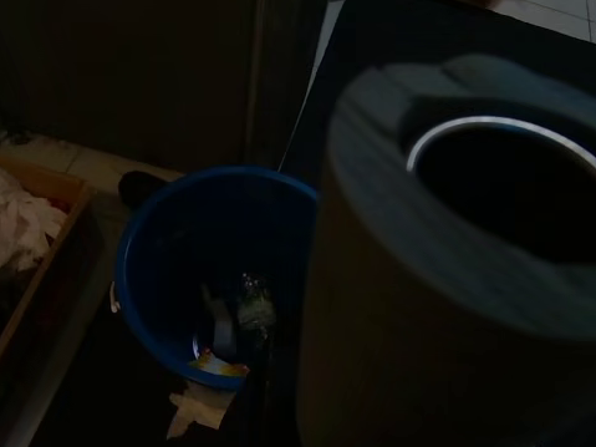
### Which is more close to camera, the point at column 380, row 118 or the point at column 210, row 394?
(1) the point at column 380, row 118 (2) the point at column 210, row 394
(1) the point at column 380, row 118

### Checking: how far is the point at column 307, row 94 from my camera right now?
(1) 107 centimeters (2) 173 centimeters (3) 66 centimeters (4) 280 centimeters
(1) 107 centimeters

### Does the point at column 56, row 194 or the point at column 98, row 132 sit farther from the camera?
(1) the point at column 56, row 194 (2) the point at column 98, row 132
(2) the point at column 98, row 132

